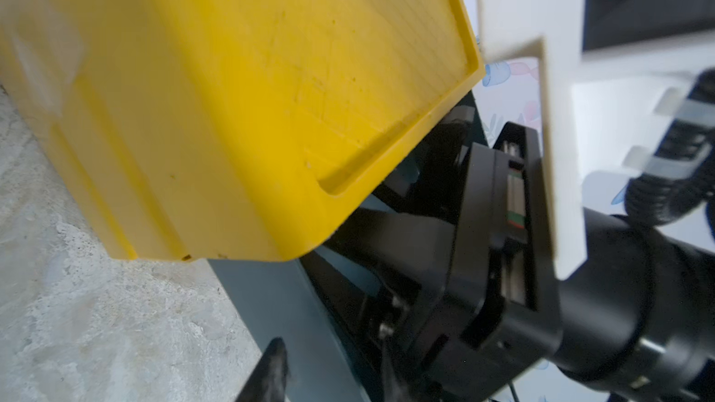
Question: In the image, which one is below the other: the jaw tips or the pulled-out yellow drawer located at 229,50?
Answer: the jaw tips

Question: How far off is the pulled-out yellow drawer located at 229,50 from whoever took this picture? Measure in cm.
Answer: 5.3

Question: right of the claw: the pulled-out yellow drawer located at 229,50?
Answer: nope

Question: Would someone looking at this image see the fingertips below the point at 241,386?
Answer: nope

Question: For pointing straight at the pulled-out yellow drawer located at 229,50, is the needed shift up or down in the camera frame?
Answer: up

